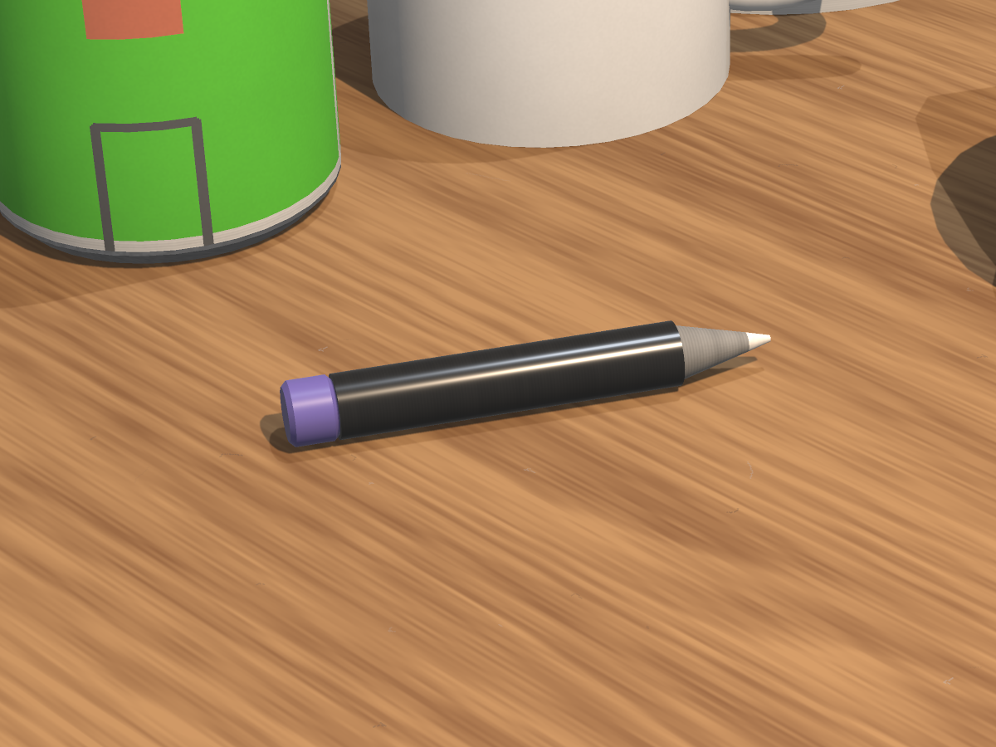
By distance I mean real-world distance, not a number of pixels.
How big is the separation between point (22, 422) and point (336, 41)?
0.559 ft

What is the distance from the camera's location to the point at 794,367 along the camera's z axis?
0.554m

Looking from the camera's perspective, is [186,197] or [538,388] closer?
[538,388]

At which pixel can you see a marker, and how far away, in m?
(503, 380), 0.536 m

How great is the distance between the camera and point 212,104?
0.579 meters

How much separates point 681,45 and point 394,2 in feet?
0.205

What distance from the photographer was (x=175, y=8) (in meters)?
0.566

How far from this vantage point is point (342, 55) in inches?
26.74

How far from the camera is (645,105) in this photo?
25.04 inches

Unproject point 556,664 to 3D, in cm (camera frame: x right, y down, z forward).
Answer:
(1.0, 4.7, 47.8)

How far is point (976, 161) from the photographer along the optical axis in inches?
24.49

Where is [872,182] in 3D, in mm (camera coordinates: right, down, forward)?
(78, -40, 616)

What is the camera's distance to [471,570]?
50.2cm

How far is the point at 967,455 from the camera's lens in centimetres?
52.6

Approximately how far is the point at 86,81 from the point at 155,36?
0.057 ft

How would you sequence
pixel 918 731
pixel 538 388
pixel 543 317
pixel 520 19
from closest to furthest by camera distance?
pixel 918 731
pixel 538 388
pixel 543 317
pixel 520 19

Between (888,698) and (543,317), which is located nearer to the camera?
(888,698)

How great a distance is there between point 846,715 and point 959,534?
5.5 centimetres
